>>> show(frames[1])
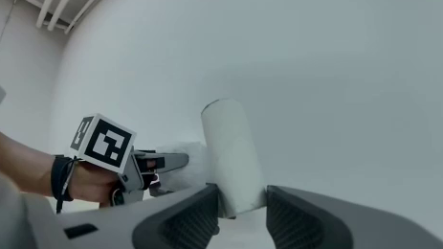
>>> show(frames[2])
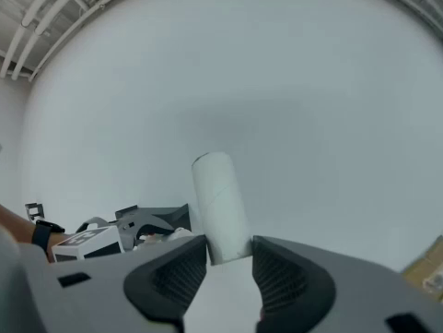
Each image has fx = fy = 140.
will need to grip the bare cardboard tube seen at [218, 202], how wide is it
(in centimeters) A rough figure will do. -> 4
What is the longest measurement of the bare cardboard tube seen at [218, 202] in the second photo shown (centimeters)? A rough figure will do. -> 9
